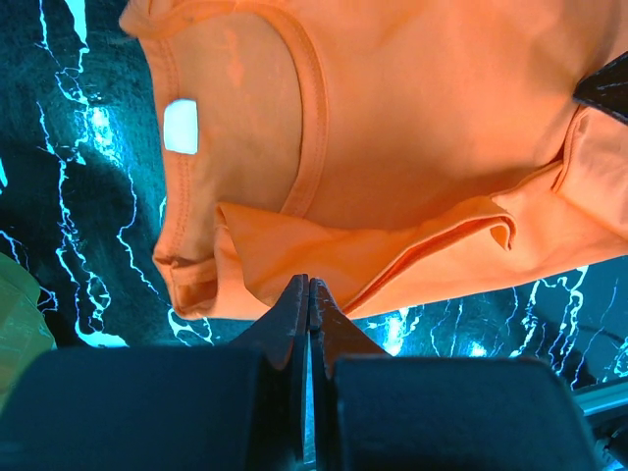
Say the depth of the point at x=7, y=165. [inches] Answer: 7.5
Quick one: the point at x=423, y=347 nearer the lens than the white collar label at x=181, y=127? Answer: No
distance from camera to the point at x=558, y=301 in inches? Answer: 14.0
